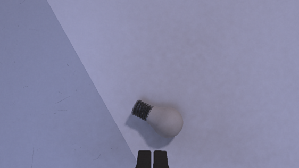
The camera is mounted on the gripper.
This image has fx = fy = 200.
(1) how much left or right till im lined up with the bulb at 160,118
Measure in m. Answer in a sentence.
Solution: The off-center distance of the bulb at 160,118 from the gripper centerline is 0.005 metres to the right.
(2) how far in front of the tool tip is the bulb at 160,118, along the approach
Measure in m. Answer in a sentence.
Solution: Only counting the approach direction, the bulb at 160,118 is forward of the fingertip plane by 0.044 metres.
